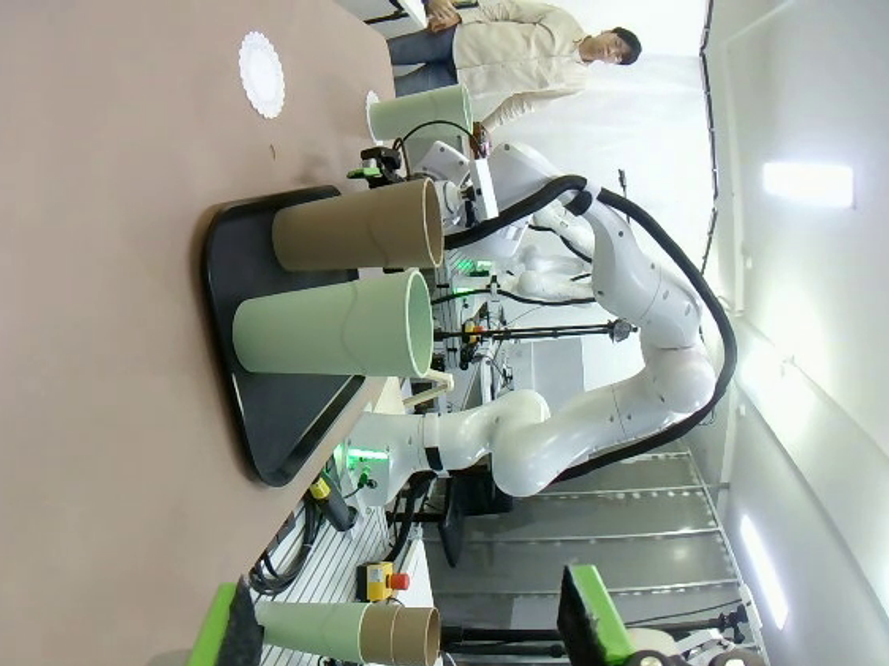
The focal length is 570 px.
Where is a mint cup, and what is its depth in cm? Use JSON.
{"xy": [369, 328], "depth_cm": 41.7}
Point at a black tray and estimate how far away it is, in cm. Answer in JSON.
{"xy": [285, 412], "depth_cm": 59.9}
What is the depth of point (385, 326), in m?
0.412
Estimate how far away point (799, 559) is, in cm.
259.7
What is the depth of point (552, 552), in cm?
392.0
